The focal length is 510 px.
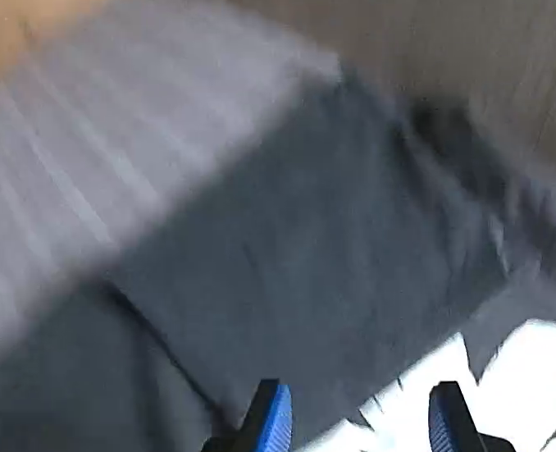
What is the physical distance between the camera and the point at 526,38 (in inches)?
10.13

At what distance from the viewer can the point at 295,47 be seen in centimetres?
43.2

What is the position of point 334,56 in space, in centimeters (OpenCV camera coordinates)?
(4.4, -14.2, 40.3)

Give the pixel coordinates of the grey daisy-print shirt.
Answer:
(324, 290)

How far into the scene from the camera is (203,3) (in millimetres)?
516

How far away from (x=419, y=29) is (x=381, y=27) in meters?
0.036

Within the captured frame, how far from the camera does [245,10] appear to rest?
18.66 inches

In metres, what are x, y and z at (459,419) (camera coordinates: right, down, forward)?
(0.036, 0.040, 0.093)

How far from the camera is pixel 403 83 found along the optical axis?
357mm

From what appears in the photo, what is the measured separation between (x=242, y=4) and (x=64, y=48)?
0.215 m

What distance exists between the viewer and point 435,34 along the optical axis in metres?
0.312

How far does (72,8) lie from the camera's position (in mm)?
508

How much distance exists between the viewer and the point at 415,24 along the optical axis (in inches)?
12.66

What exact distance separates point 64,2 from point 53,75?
9.0cm
